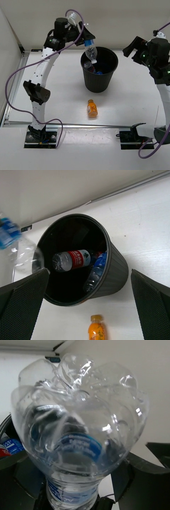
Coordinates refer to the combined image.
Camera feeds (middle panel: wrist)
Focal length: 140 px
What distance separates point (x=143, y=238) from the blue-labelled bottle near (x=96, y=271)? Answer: approx 22.9cm
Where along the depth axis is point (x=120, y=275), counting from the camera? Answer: Close to 42.7cm.
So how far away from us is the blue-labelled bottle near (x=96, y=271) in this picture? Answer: 46.9cm or so.
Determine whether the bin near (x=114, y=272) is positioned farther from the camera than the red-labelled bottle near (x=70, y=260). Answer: No.
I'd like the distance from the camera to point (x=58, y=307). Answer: It's roughly 65.6cm from the lens.
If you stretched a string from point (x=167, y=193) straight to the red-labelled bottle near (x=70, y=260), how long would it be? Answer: It comes to 46.0cm.
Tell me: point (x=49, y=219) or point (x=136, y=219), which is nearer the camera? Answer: It's point (x=136, y=219).
